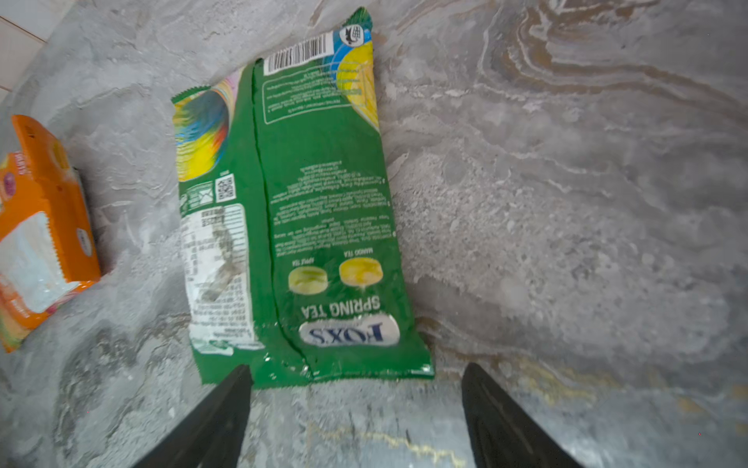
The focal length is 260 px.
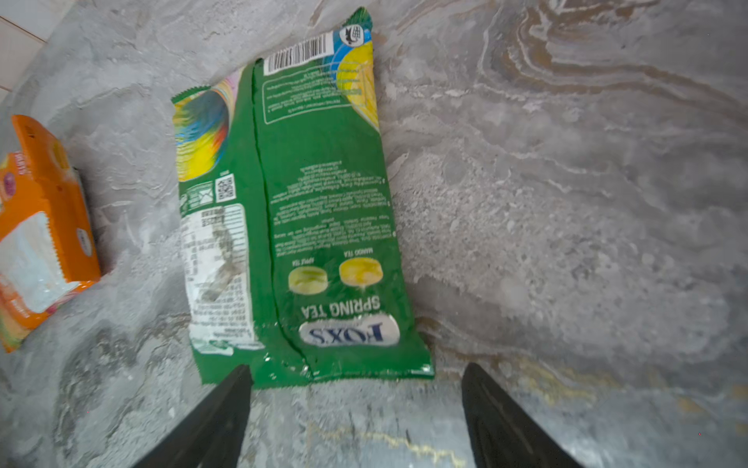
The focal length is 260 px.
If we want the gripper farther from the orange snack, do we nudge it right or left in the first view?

right

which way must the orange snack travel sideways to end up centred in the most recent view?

right

